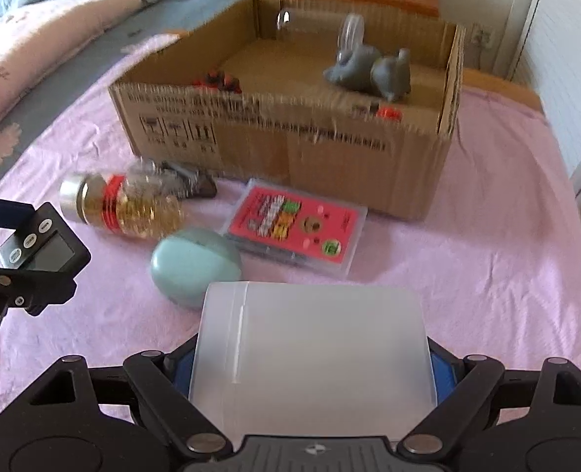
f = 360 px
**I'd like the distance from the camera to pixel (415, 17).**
33.6 cm

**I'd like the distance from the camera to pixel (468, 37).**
107.1 cm

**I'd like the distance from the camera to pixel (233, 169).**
27.0 cm

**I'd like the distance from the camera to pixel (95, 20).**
69.9 cm

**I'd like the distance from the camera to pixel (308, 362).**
10.2 cm

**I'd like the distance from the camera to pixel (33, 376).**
19.0 cm

